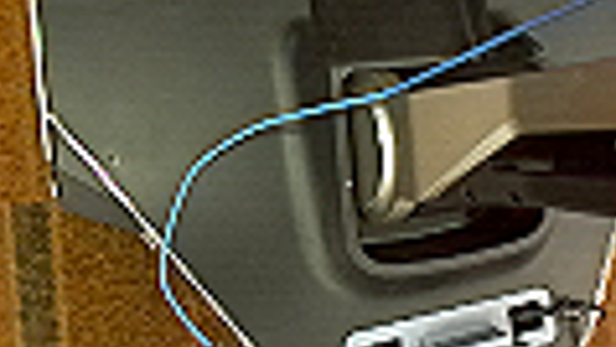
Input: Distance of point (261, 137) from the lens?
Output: 38.5 centimetres
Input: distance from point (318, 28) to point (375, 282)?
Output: 22.7 centimetres
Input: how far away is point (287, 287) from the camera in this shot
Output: 38.8 centimetres
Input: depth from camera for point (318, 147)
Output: 39.0 centimetres
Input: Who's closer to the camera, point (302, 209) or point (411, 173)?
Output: point (411, 173)
